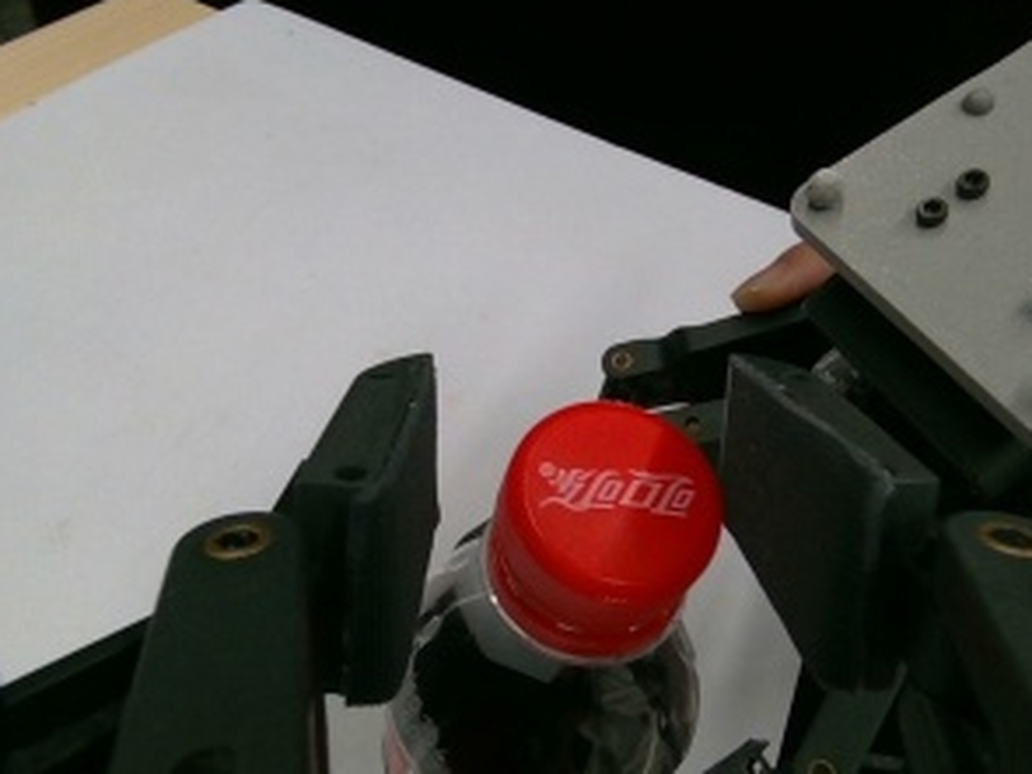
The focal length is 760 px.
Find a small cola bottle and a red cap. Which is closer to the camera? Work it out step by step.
Small cola bottle: pixel (543, 705), depth ≈ 12.7 cm
Red cap: pixel (606, 523), depth ≈ 9.3 cm
Compare the depths: 9.3 < 12.7
Closer to the camera: red cap
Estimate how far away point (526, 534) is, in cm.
9.2
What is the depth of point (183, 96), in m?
0.459
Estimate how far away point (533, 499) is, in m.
0.094
